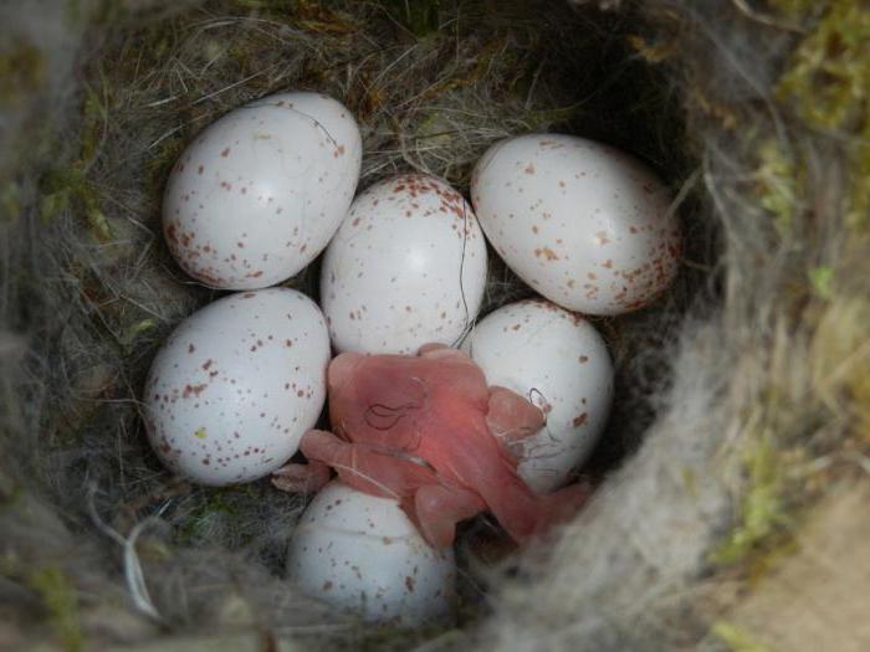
<question>Measure the straight-line distance from point (772,307) to the pink hatchling at pixel (429,443). (Unit: mm)</question>
<answer>28 millimeters</answer>
<question>what depth is the white egg at pixel (578,221) at
(Unit: mm)</question>
<answer>88 millimeters</answer>
<question>Let me know whether the pink hatchling at pixel (429,443) is farther from the camera than 43 millimeters. True or false?</question>
<answer>True</answer>
<question>What's the camera's distance to point (711,140) in mm?</question>
<answer>75 millimeters</answer>
